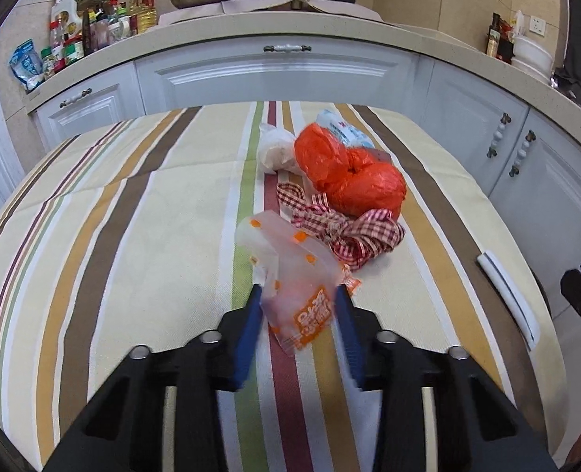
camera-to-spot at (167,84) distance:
47.5 cm
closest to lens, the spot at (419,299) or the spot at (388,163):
The spot at (419,299)
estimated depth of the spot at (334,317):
12.3 cm
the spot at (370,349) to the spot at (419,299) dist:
7.7 cm
